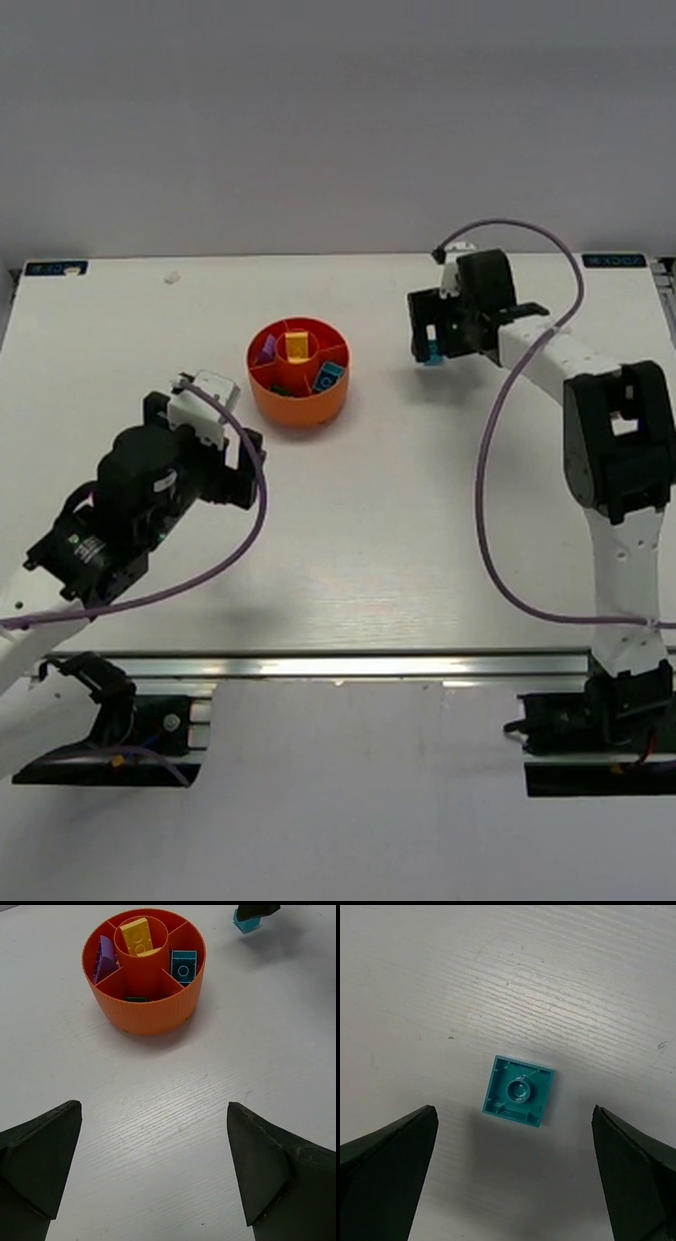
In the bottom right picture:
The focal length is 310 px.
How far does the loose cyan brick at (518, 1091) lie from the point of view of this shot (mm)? 166 millimeters.
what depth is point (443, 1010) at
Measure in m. 0.189 meters or so.
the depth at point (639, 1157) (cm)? Looks like 8.6 centimeters.
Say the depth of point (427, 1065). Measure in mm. About 193 millimeters.
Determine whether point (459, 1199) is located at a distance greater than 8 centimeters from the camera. Yes
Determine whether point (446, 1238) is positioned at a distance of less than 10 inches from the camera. Yes
